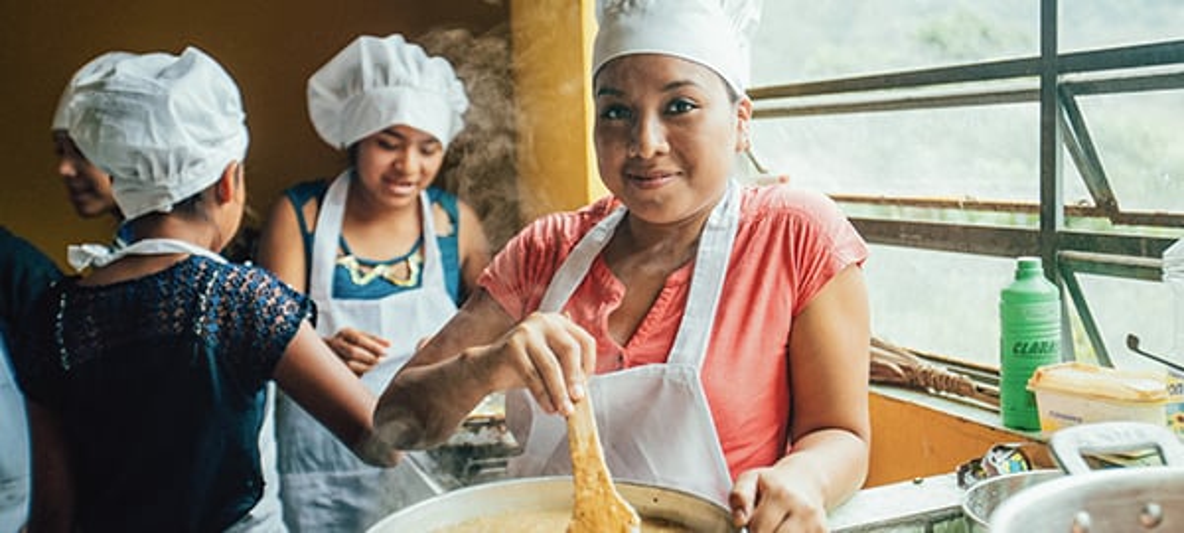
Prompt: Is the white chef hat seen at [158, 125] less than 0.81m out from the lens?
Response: No.

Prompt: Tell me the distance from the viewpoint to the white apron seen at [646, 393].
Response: Roughly 1.90m from the viewpoint.

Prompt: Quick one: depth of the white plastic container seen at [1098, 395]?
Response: Depth: 1.91m.

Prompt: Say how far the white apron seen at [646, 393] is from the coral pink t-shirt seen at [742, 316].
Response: Straight line: 0.17m.

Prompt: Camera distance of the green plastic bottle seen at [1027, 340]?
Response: I'd say 2.01m.

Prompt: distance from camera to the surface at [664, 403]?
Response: The camera is 1.89m from the surface at [664, 403].

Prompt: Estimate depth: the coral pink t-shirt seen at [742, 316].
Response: It's roughly 1.88m from the lens.

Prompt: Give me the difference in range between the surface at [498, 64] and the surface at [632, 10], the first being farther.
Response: 0.92m.

